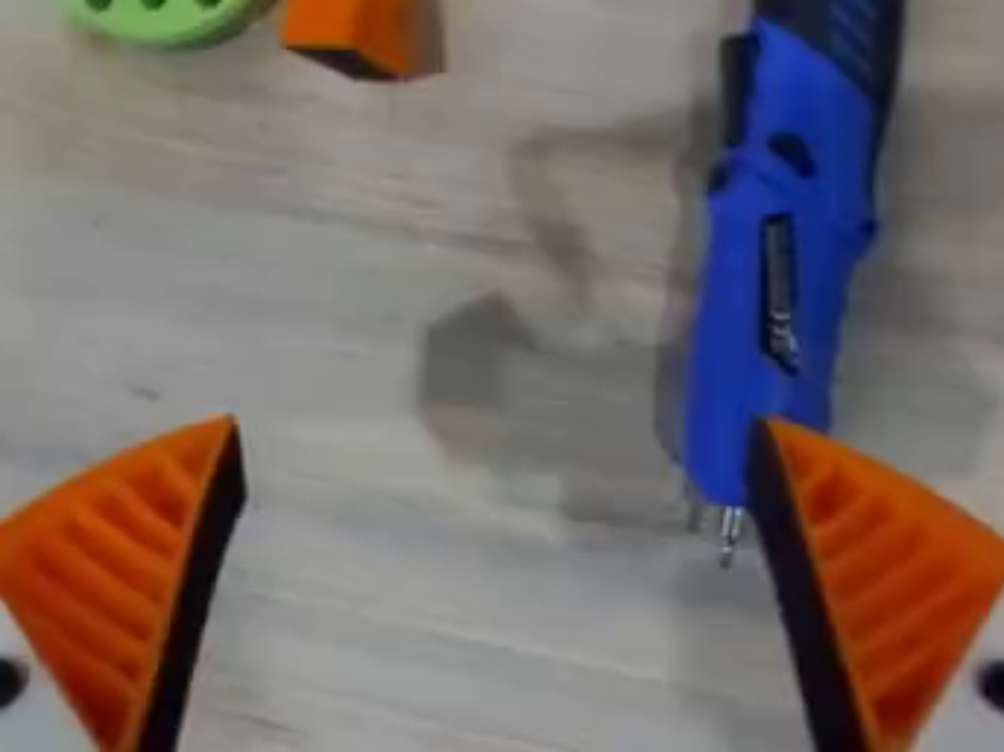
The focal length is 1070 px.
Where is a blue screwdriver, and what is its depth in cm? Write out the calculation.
Position in the image: (809, 65)
Edge pixels: (710, 215), (873, 231)
Size in the image = sqrt((873 - 710)^2 + (231 - 215)^2) = 164 px
True size ≈ 5.1 cm
Depth = focal length * true size / size in the image = 1070 * 5.1 / 164 = 33.3 cm
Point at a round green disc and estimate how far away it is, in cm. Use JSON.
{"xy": [185, 1], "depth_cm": 35.3}
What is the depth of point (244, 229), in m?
0.39
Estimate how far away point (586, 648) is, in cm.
40.8
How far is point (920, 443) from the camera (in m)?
0.38
